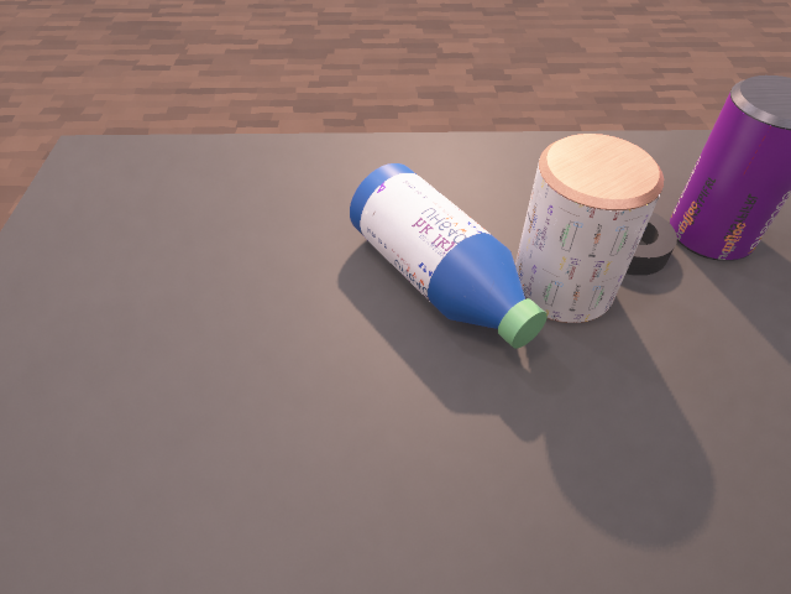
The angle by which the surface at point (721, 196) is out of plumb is 0 degrees.
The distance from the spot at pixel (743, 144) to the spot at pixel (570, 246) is 5.7 inches.
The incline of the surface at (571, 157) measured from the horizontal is 0 degrees.
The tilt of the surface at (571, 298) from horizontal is 90 degrees.
